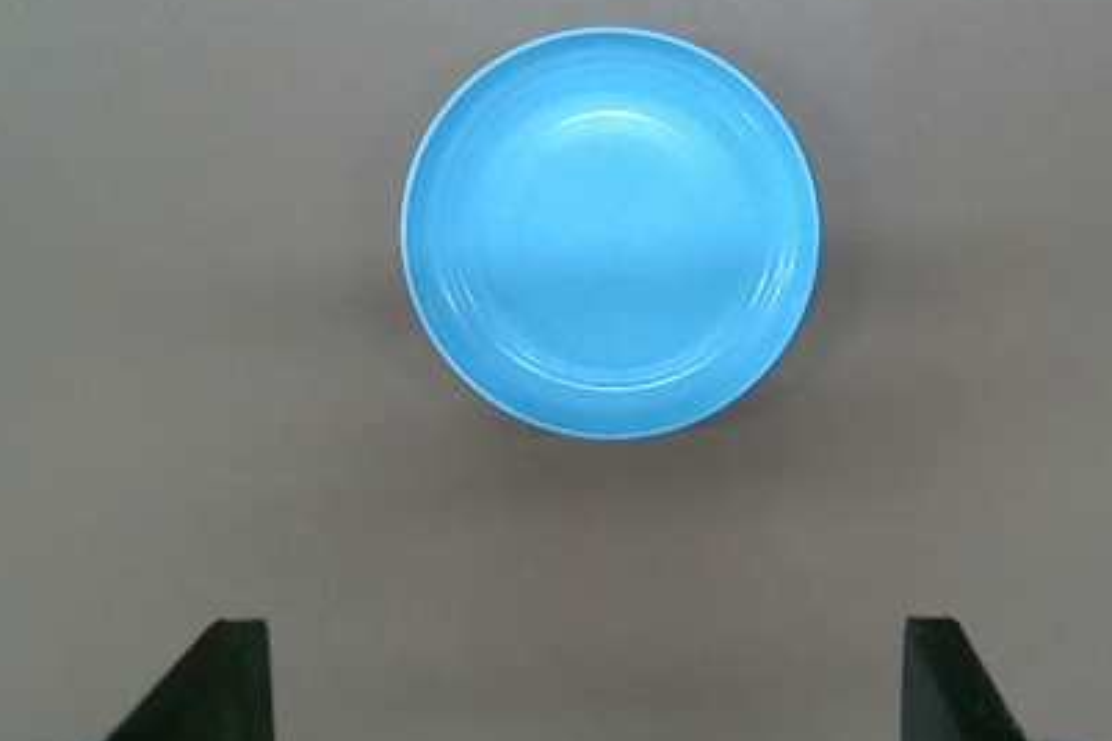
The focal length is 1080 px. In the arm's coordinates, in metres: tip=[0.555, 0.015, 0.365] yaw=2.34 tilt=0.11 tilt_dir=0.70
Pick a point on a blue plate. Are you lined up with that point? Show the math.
Blue plate: at (609, 225)
Going straight down, the gripper lands at: (642, 217)
Offset right in the picture ~ -0.017 m
Offset up in the picture ~ -0.003 m
Picture right, in the arm's axes = (cos(yaw), sin(yaw)) = (cos(2.34), sin(2.34)) = (-0.696, 0.718)
Picture up, in the arm's axes = (-sin(yaw), cos(yaw)) = (-0.718, -0.696)
Move = offset right * picture right + offset up * picture up = -0.017 * (-0.696, 0.718) + (-0.003) * (-0.718, -0.696) = (0.014, -0.010) m
New position = tip + move = (0.555, 0.015) + (0.014, -0.010) = (0.569, 0.005) m
Distance to move = sqrt(0.014**2 + (-0.010)**2) = 0.017 m
Lined up (within 0.02 m)? 0.017 < 0.02, so yes
